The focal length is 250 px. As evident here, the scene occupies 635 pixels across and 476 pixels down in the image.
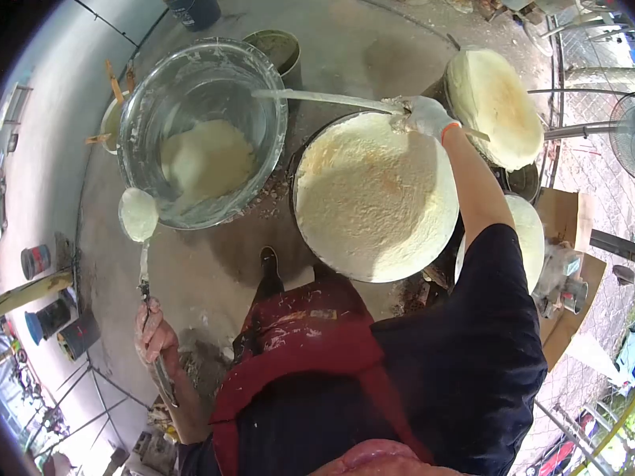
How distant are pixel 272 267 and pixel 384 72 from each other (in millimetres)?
1210

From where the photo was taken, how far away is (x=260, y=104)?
2.206 feet

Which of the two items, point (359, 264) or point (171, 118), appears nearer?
point (359, 264)

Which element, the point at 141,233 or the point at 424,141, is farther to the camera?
the point at 424,141

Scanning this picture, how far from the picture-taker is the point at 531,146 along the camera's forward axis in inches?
20.06

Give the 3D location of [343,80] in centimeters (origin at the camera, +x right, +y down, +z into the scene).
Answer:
(12.1, -85.7, 111.9)

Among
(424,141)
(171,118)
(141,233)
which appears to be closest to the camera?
(141,233)

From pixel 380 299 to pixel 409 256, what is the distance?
0.98 metres

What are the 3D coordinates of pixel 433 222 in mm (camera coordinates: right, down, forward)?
(269, -40, 525)

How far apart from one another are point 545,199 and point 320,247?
1877 mm

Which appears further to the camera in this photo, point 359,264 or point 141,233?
point 359,264

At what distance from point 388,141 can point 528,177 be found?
1.10 m

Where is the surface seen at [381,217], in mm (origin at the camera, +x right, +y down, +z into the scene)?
(136, -46, 513)

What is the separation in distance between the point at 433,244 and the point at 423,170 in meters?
0.18

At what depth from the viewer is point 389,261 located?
53.8cm

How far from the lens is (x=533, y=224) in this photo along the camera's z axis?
0.52m

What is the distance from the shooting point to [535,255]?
53.1 cm

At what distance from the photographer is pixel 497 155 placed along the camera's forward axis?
50.0 centimetres

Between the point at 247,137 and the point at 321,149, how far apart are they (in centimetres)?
35.5

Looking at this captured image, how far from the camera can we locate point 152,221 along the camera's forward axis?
317 mm

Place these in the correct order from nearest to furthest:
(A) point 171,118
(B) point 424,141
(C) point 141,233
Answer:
(C) point 141,233 → (B) point 424,141 → (A) point 171,118

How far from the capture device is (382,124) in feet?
1.57

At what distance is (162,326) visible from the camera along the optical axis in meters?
0.27
